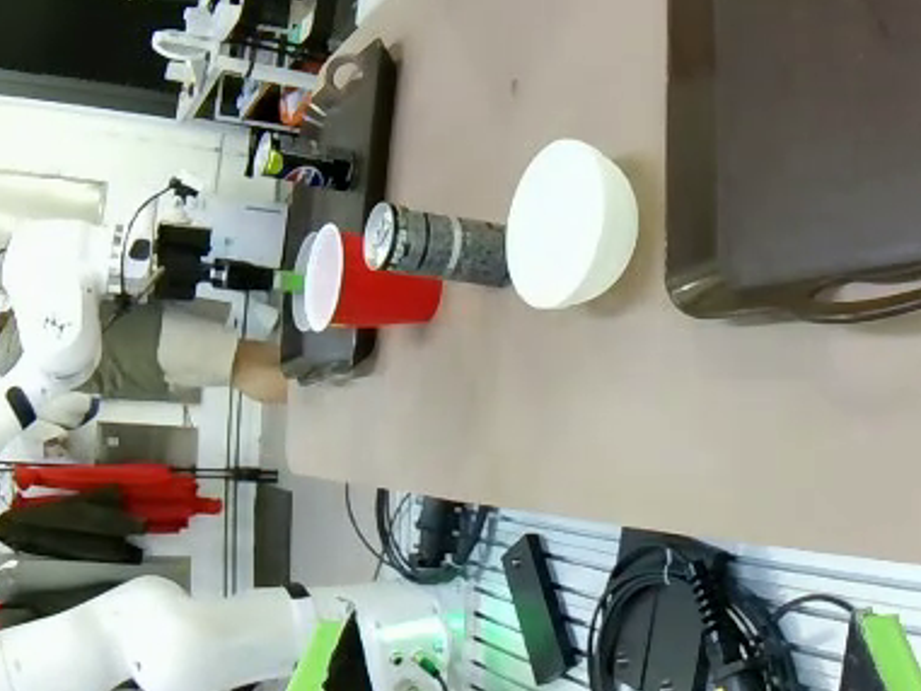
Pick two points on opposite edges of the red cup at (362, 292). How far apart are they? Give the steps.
Real size ≈ 12.6 cm
Edge pixels: (305, 269), (429, 319)
Apparent size = √((429 - 305)² + (319 - 269)²) = 134 px
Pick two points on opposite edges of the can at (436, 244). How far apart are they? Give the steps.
Real size ≈ 4.4 cm
Edge pixels: (432, 273), (441, 215)
Apparent size = √((441 - 432)² + (273 - 215)²) = 59 px
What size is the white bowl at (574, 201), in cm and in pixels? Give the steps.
Real size ≈ 10.8 cm
Edge pixels: (571, 141), (571, 305)
Apparent size = 305 - 141 = 164 px
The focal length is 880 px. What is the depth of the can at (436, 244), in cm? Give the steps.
Distance from the camera = focal length · real size / apparent size = 880 · 4.4 / 59 = 65.6 cm
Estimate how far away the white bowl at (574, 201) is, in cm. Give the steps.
Distance from the camera = focal length · real size / apparent size = 880 · 10.8 / 164 = 58.0 cm
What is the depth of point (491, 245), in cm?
68.0
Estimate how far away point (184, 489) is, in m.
3.724
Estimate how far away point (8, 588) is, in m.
3.251
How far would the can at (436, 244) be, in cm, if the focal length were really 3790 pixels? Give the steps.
Distance from the camera = focal length · real size / apparent size = 3790 · 4.4 / 59 = 282.6 cm
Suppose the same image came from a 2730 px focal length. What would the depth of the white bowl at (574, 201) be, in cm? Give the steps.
Distance from the camera = focal length · real size / apparent size = 2730 · 10.8 / 164 = 179.8 cm
